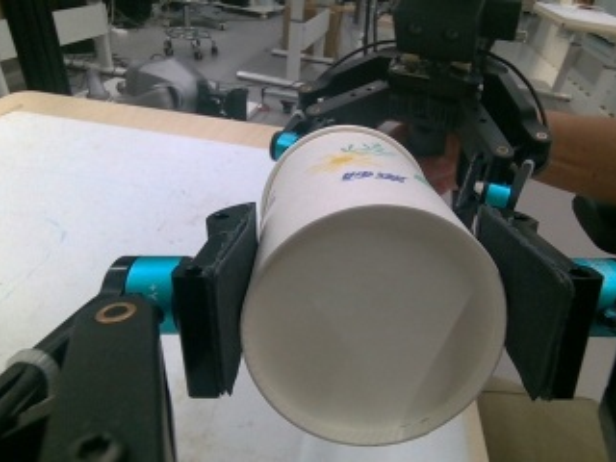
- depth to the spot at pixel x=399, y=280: 8.0 cm.
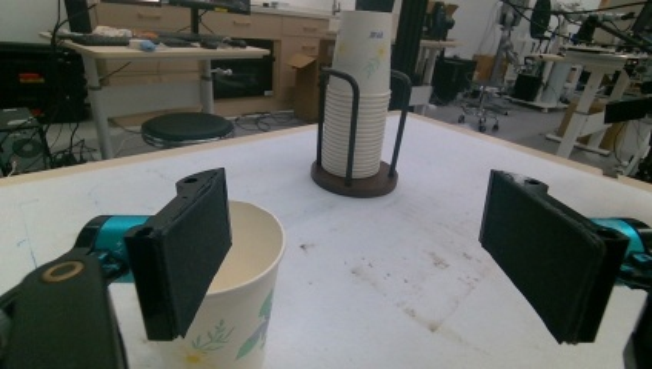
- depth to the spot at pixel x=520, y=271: 8.8 cm.
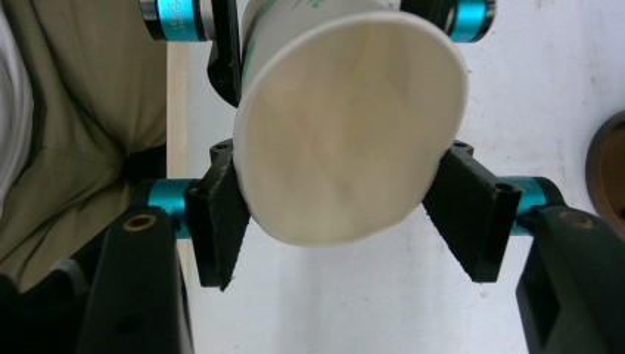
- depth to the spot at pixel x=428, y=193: 10.2 cm.
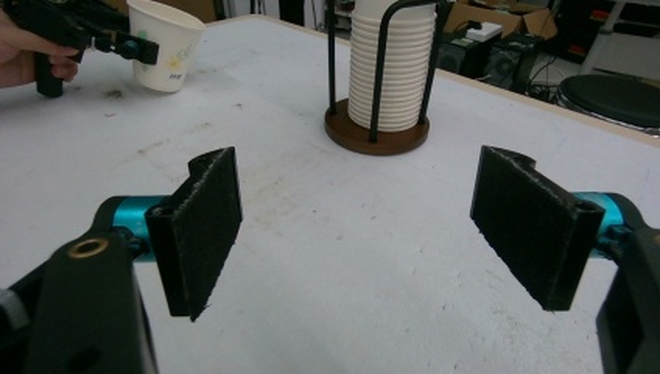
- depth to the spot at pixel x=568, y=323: 19.1 cm.
